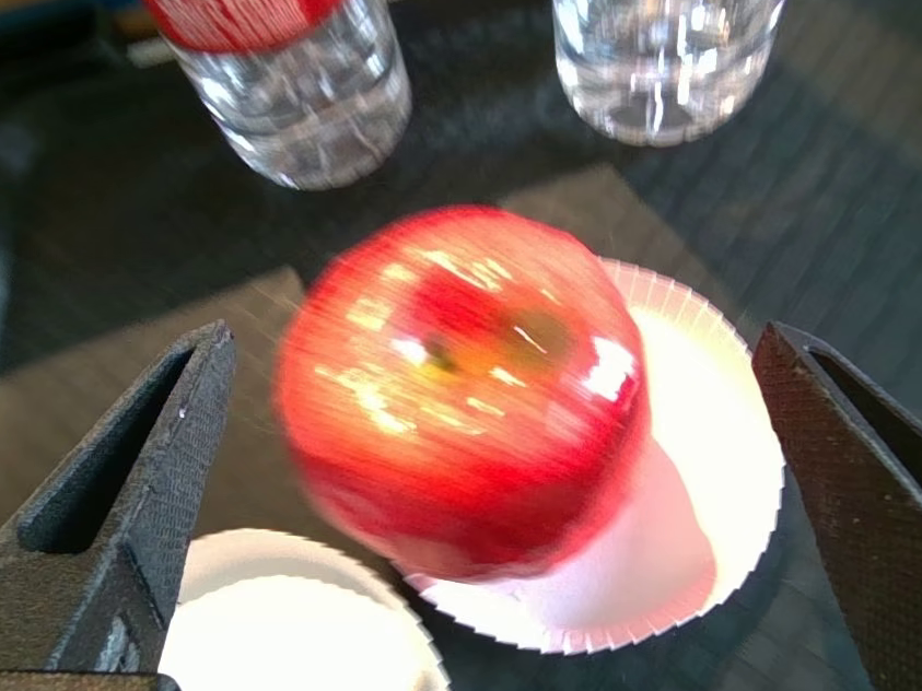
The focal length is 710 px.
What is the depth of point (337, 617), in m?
0.178
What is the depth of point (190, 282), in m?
0.241
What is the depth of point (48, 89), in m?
0.286
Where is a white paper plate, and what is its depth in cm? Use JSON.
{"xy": [668, 562], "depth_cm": 16.9}
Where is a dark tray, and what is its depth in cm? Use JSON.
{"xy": [901, 212], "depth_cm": 20.5}
